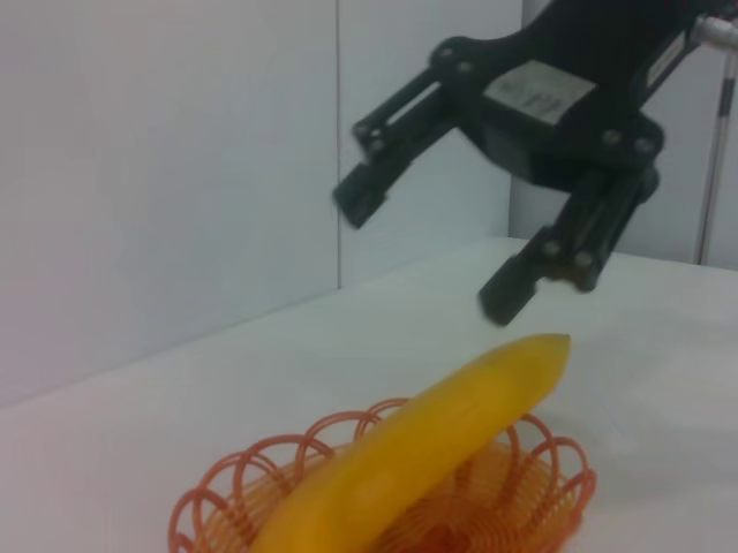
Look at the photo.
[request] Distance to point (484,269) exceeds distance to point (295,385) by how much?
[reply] Close to 29.7 centimetres.
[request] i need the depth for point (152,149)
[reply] 49.3 centimetres from the camera.
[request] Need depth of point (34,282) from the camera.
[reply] Looks like 44.7 centimetres.
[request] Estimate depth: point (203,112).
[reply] About 52.0 centimetres from the camera.
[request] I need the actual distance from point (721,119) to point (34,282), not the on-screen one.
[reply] Around 71.3 centimetres, point to point.
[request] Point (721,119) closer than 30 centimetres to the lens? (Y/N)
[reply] N
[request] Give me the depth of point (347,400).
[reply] I'd say 46.7 centimetres.
